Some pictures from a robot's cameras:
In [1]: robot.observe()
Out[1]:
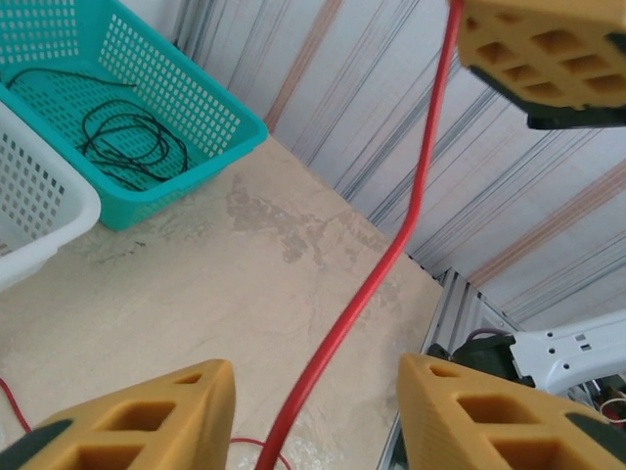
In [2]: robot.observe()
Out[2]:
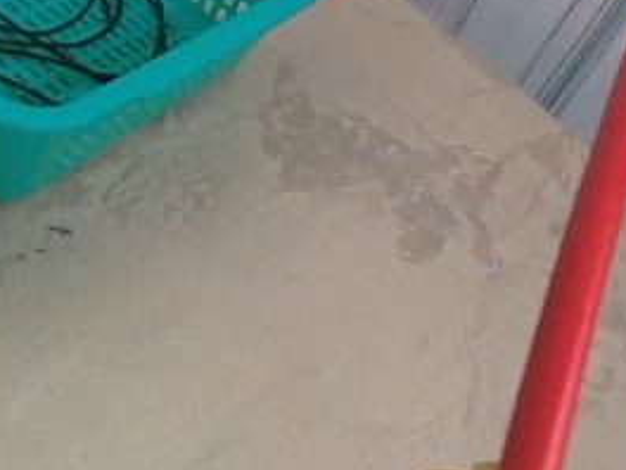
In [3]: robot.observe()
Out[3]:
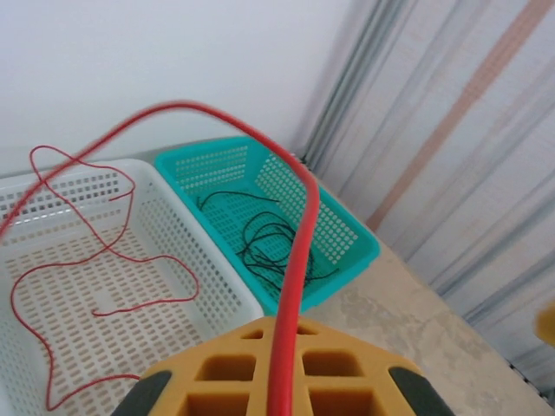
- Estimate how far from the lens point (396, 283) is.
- 27.1 inches
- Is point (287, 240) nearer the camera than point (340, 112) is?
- yes
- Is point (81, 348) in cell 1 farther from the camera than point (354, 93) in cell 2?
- no
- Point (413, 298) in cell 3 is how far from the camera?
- 26.5 inches
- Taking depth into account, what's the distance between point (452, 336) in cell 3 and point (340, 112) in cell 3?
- 21.6 inches
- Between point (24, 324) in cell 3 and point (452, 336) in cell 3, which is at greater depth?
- point (452, 336) in cell 3
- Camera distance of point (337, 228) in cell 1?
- 25.9 inches
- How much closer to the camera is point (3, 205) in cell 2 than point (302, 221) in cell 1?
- 5.2 inches
